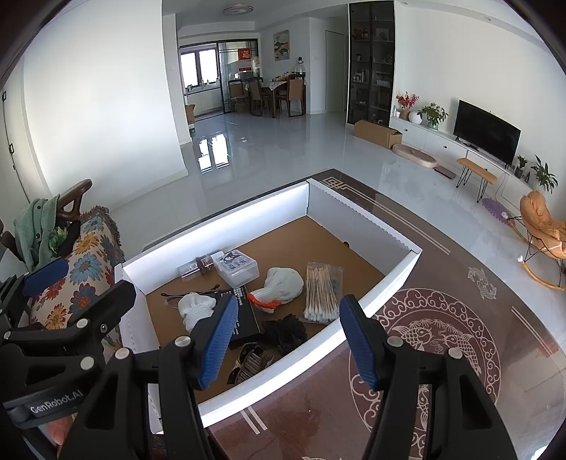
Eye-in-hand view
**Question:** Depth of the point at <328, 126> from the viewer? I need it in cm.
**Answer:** 332.0 centimeters

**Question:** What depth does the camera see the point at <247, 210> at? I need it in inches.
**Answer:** 18.2 inches

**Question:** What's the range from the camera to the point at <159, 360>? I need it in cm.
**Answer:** 6.1 centimeters

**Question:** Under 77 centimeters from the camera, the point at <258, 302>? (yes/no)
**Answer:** Yes

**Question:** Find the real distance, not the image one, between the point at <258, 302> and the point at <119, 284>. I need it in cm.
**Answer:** 25.9 centimeters

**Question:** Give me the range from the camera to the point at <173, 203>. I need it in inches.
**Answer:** 65.8 inches

